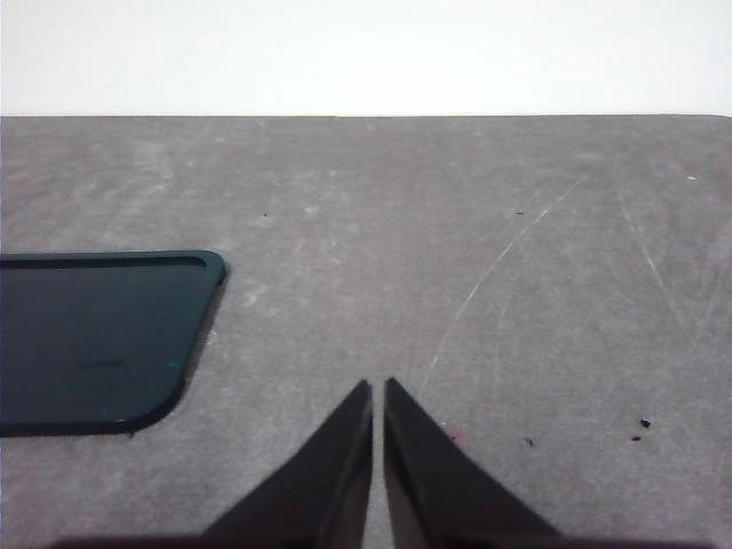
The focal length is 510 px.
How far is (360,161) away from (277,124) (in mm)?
166

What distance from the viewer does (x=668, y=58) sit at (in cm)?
63.2

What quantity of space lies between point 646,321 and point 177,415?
0.929 ft

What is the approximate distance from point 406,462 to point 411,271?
29.4 cm

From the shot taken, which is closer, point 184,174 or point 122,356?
point 122,356

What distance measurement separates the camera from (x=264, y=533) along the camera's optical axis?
0.067 m

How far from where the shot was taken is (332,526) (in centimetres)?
7.2

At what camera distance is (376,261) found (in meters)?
0.387

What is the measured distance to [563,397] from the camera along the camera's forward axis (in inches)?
10.84

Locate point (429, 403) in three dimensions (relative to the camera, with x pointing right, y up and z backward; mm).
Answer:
(28, -68, -271)

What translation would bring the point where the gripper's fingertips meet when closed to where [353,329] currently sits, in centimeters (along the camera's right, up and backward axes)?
(-1.4, -0.6, -19.8)

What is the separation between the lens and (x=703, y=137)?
620 mm

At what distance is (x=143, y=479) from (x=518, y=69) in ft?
1.983

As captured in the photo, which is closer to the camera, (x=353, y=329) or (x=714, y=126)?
(x=353, y=329)

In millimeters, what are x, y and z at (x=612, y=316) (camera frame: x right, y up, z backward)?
(152, -28, -333)

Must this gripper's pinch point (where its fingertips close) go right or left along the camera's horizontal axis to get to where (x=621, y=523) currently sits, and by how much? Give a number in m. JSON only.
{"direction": "right", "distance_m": 0.102}

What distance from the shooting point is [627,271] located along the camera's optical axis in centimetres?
37.7

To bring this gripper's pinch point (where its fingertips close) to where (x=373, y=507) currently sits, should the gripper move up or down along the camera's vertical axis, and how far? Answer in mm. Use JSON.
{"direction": "down", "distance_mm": 71}

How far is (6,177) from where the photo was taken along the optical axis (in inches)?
20.17

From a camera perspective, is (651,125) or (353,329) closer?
(353,329)

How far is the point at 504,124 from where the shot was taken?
0.661 meters

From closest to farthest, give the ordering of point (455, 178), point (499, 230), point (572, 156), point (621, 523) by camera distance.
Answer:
point (621, 523)
point (499, 230)
point (455, 178)
point (572, 156)

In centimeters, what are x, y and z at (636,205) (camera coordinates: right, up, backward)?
(23.5, 6.1, -46.7)

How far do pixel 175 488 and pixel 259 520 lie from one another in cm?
18.6

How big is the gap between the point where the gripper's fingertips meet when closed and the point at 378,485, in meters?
0.125

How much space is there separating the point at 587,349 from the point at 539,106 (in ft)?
1.486

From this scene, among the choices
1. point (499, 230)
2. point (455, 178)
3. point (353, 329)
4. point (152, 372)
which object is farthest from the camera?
point (455, 178)
